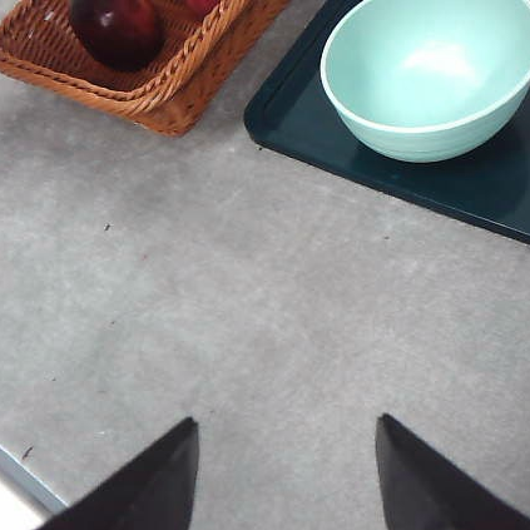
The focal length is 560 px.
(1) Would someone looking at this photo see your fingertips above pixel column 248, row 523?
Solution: Yes.
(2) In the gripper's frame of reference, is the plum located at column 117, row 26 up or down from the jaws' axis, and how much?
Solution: The plum located at column 117, row 26 is 4.2 inches up.
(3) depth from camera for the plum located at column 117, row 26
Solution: I'd estimate 16.4 inches.
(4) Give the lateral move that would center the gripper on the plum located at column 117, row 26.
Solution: Close to 4.8 inches left.
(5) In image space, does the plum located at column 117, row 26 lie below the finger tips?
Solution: No.
